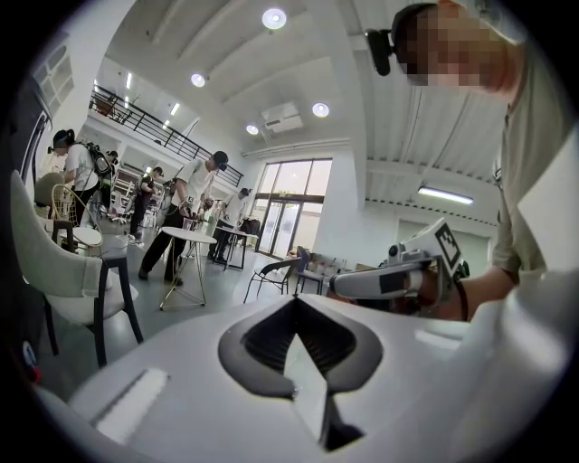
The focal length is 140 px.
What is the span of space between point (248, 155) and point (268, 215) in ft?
10.61

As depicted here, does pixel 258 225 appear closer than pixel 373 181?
No

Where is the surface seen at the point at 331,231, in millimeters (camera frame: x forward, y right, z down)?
(3986, 1198, 99)

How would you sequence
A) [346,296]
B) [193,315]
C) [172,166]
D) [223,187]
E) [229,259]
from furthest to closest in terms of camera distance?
[223,187] → [172,166] → [229,259] → [193,315] → [346,296]

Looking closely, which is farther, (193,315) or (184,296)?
(184,296)

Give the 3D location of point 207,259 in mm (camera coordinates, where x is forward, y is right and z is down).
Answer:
(2535, -1747, 635)

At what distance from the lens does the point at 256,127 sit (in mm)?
4605

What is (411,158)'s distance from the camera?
1.66m

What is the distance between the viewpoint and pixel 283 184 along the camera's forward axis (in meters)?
5.48

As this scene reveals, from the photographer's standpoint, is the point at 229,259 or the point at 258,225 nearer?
the point at 229,259

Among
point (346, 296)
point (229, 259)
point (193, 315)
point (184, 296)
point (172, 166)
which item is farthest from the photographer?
point (172, 166)

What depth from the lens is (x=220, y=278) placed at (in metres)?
1.86

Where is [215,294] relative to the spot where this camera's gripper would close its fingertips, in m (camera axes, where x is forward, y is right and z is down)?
(1.269, -0.893, 0.716)

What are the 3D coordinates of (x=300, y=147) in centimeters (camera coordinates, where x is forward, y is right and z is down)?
(472.0, 34.8, -307.8)

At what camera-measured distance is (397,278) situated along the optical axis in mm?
115

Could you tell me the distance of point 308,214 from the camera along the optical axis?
4.79 m

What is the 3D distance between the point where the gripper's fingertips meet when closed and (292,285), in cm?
244.1

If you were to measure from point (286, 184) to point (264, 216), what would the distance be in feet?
5.30

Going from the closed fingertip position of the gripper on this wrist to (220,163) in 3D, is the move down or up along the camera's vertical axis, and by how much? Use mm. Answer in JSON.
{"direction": "up", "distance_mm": 752}

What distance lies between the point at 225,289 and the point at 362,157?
2753 millimetres

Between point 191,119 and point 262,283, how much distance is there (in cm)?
633.9

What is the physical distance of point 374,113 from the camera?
1.23 meters

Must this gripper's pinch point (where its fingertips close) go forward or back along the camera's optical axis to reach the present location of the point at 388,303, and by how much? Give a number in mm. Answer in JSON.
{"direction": "forward", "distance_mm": 25}

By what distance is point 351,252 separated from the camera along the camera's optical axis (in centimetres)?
362.7

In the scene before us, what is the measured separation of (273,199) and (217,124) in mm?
4040

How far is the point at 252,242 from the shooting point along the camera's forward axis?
17.984ft

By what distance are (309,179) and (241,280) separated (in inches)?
166.79
